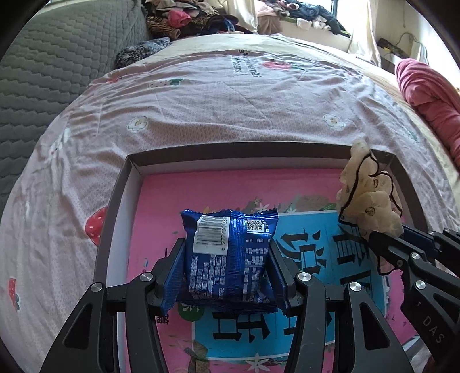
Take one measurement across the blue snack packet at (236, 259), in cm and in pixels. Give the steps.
Actual size: about 4.7 cm
Opposite edges: (184, 258), (266, 260)
Size in pixels = sqrt((266 - 184)^2 + (260 - 258)^2) = 82 px
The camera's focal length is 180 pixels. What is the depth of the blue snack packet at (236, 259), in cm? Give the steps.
Distance from the camera = focal length * actual size / size in pixels = 180 * 4.7 / 82 = 10.3 cm
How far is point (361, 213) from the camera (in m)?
0.098
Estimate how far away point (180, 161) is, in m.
0.159
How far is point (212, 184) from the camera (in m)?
0.159
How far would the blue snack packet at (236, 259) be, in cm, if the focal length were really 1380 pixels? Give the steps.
Distance from the camera = focal length * actual size / size in pixels = 1380 * 4.7 / 82 = 79.1 cm
